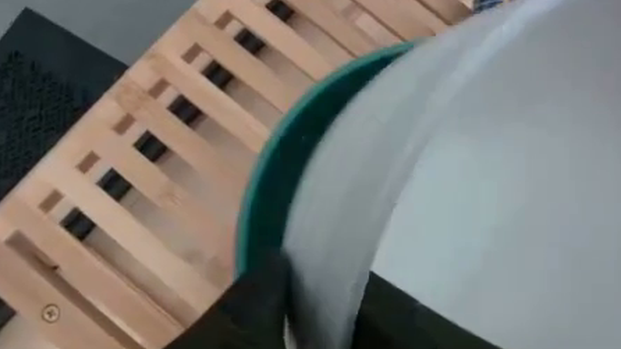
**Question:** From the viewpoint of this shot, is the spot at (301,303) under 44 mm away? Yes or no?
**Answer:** no

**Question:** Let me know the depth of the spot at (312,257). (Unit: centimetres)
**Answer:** I'd estimate 9 cm.

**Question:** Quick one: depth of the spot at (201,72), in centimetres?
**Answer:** Looks like 26 cm.

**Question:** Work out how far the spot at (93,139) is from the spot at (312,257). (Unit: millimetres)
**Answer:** I get 193 mm.

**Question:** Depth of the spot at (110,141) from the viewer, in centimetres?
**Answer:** Around 24 cm.

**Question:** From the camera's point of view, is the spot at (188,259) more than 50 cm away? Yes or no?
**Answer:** no

